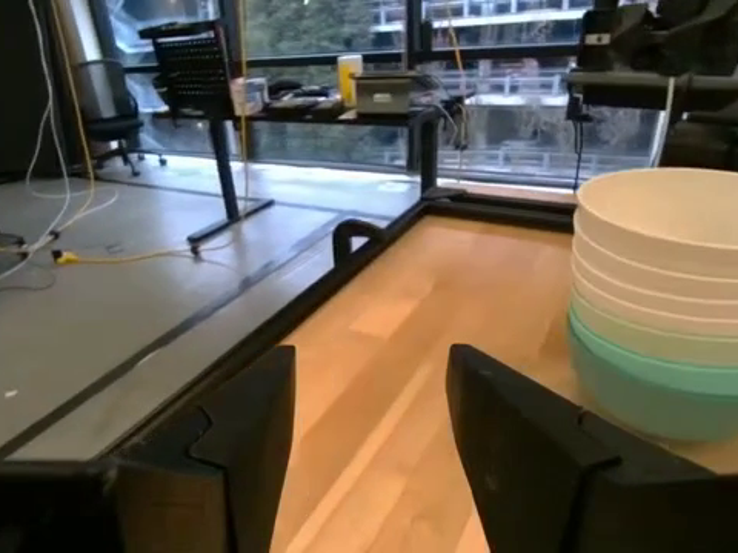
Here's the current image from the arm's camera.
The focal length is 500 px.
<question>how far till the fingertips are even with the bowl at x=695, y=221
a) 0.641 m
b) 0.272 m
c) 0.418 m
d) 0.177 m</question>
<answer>b) 0.272 m</answer>
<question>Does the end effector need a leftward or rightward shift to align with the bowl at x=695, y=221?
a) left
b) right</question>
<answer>b) right</answer>
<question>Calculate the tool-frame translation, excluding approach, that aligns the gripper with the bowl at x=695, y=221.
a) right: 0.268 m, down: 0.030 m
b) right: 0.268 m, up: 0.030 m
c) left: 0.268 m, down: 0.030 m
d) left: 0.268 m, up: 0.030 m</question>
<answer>a) right: 0.268 m, down: 0.030 m</answer>
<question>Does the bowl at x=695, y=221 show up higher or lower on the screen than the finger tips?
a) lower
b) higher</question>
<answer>b) higher</answer>
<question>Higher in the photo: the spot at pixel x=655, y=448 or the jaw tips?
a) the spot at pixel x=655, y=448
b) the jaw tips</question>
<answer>b) the jaw tips</answer>
